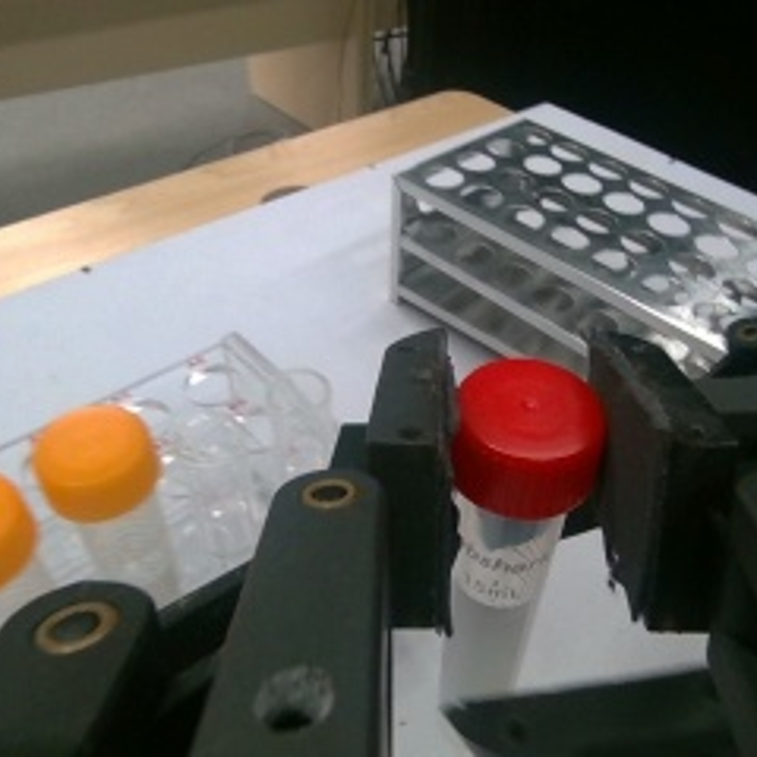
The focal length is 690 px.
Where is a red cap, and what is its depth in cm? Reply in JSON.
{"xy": [528, 440], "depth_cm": 9.0}
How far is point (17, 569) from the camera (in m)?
0.119
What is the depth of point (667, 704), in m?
0.101
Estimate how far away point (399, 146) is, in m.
0.541
